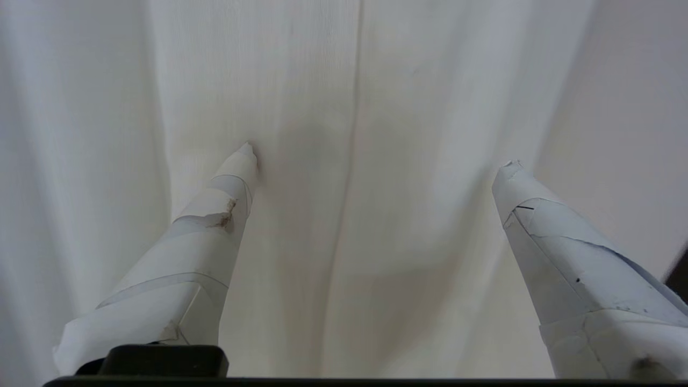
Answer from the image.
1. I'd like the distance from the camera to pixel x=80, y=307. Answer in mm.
Approximately 290 millimeters.
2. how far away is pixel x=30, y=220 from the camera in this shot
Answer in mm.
Close to 249 millimeters.
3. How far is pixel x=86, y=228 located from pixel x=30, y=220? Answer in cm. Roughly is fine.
The distance is about 3 centimeters.
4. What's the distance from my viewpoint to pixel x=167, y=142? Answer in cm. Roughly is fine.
I'd say 25 centimeters.
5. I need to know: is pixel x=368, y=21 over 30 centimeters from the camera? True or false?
false
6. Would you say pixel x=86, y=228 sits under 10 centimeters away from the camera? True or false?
false
